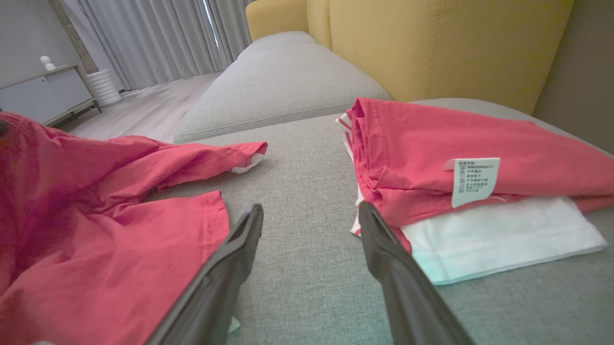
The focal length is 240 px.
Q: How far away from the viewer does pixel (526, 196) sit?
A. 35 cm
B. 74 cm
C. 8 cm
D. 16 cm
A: D
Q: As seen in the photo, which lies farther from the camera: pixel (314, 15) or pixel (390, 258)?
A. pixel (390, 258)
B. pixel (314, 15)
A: B
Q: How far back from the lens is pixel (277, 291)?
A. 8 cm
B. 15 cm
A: B
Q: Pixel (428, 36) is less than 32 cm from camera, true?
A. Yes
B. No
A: B
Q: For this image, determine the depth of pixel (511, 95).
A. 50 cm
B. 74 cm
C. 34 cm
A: A
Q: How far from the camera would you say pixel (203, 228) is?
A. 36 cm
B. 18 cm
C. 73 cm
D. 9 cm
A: B
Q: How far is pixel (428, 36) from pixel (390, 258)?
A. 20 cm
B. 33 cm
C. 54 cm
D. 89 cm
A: C
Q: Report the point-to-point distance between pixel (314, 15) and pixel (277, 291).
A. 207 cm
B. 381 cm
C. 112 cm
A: A
